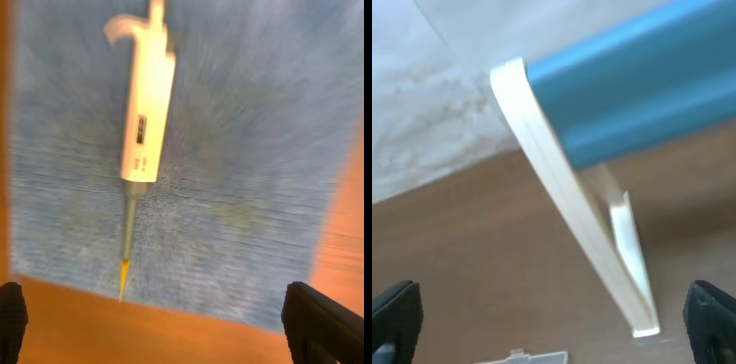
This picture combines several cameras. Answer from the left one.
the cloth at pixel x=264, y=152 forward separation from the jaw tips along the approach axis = 7.6 inches
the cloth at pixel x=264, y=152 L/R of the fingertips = Right
